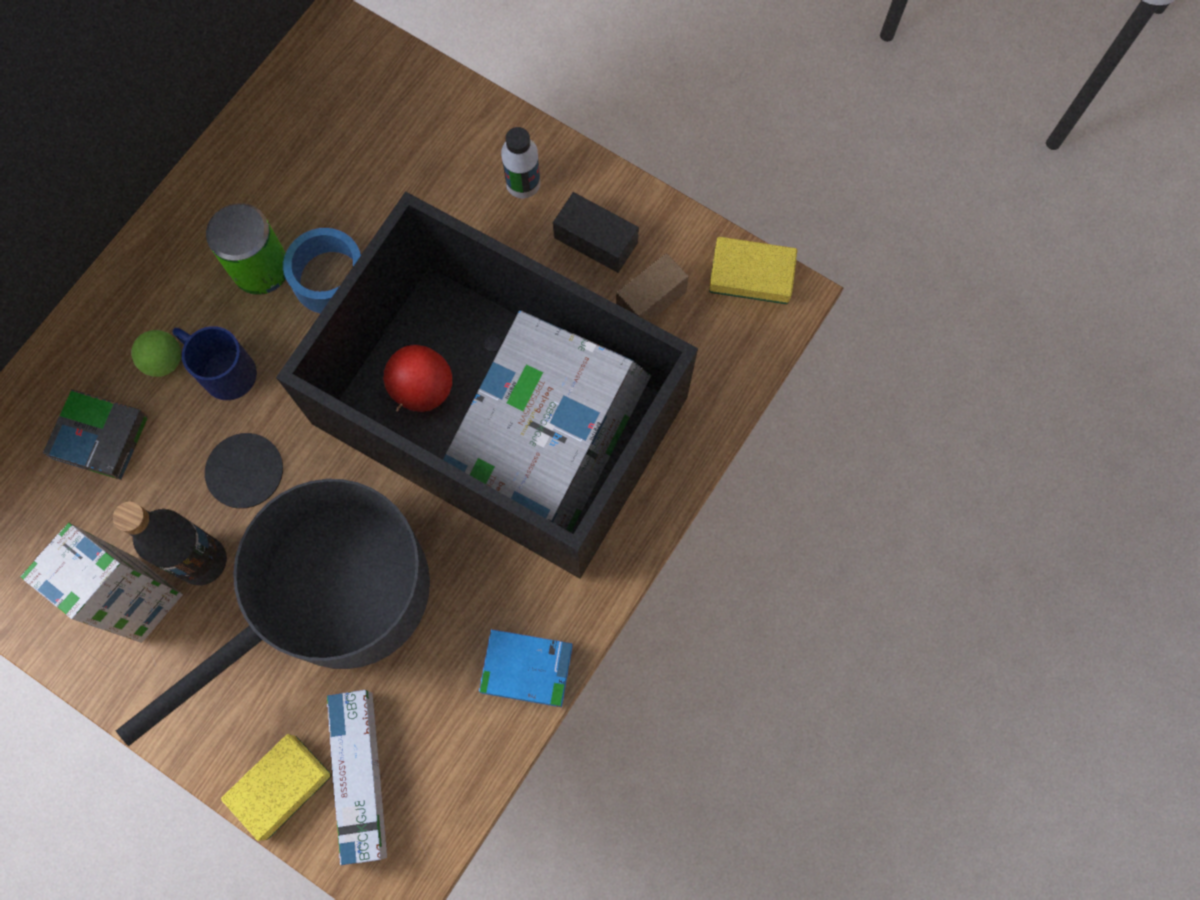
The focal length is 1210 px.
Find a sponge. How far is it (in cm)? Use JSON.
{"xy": [276, 787], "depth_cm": 132.0}
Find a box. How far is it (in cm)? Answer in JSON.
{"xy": [356, 777], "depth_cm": 131.6}
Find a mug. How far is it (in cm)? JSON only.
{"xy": [215, 359], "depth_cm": 149.0}
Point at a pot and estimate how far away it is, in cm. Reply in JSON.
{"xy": [316, 586], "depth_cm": 141.1}
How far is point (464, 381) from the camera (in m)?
1.483
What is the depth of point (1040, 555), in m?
2.054
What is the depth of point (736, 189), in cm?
224.7
